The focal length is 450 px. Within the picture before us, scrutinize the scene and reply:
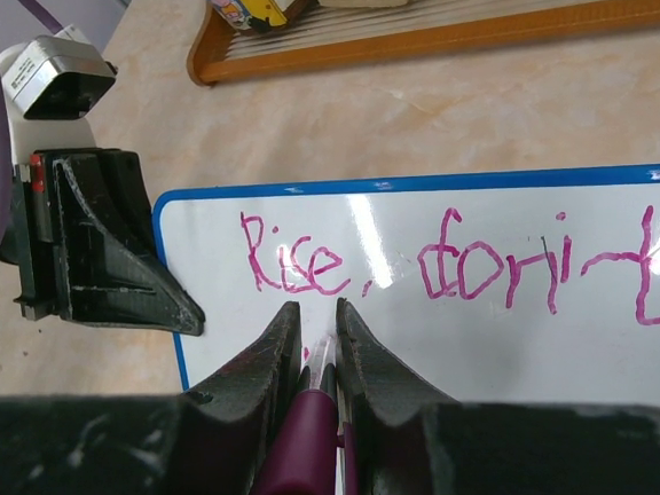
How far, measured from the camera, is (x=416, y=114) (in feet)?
1.244

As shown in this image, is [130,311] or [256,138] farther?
[256,138]

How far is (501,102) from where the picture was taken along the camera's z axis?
0.346 meters

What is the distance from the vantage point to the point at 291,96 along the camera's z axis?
0.458m

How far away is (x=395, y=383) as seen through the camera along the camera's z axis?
0.083 metres

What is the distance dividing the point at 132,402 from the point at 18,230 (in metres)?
0.269

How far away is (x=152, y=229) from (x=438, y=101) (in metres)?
0.247

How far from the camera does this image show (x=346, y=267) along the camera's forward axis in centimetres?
20.7

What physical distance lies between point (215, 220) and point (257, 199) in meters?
0.031

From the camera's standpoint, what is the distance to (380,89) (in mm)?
407

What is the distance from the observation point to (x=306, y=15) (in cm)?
48.2

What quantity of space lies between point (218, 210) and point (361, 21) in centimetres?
30.0

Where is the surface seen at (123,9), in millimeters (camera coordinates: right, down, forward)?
(-354, -407, 763)

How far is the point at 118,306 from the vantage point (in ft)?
0.890

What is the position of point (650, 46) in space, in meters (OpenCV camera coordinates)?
(0.223, -0.140, 0.309)

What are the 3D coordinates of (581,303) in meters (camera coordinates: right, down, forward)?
(0.091, 0.020, 0.160)

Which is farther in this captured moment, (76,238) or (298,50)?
(298,50)

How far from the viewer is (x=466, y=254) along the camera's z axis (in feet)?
0.582

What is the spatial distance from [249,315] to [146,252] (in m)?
0.076

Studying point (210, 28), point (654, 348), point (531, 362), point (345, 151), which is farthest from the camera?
point (210, 28)

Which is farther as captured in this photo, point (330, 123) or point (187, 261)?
point (330, 123)

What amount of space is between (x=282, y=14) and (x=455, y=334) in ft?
1.317

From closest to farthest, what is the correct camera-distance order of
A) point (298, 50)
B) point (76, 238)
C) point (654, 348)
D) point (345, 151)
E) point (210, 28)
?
point (654, 348), point (76, 238), point (345, 151), point (298, 50), point (210, 28)
